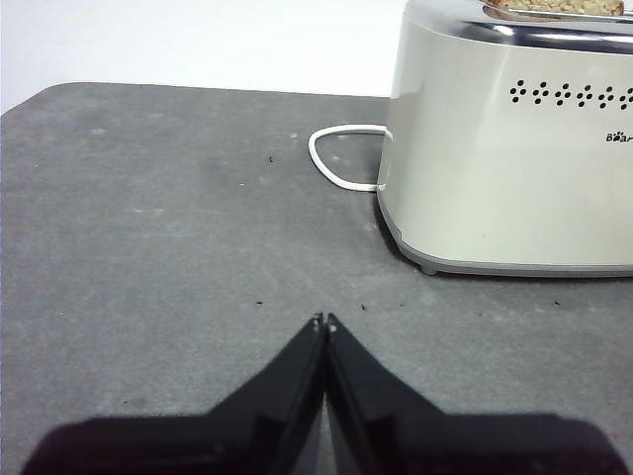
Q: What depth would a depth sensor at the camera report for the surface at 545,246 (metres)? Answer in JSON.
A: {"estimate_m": 0.330}
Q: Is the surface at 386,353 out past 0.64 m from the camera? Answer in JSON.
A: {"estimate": false}
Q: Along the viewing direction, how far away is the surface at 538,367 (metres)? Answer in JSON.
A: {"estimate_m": 0.287}
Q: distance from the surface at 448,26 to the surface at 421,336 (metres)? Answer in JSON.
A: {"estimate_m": 0.196}
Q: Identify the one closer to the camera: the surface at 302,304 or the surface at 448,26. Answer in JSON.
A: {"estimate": "surface at 448,26"}
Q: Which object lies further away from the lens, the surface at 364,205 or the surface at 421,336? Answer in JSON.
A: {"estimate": "surface at 364,205"}
